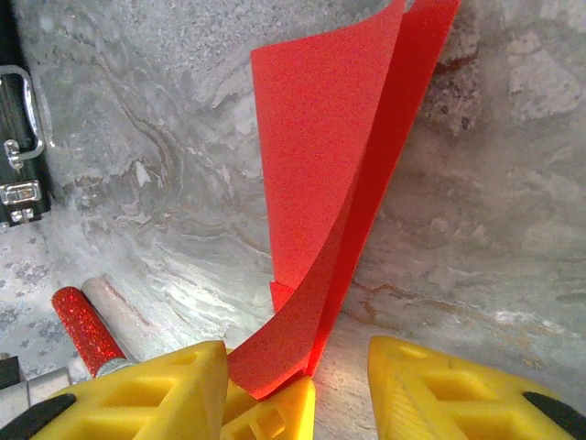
Query: What's the distance between the spot at pixel [351, 368] and the small red cylinder at [82, 326]?
Result: 42.1 cm.
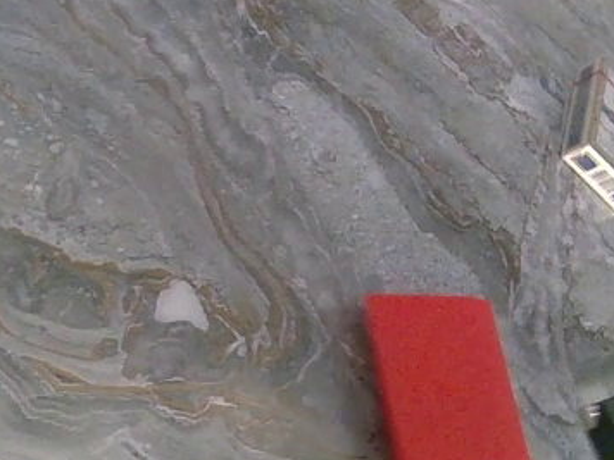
Query: What's the distance between the paper at [445, 409] and the spot at pixel [159, 335]?
Result: 12.8 cm.
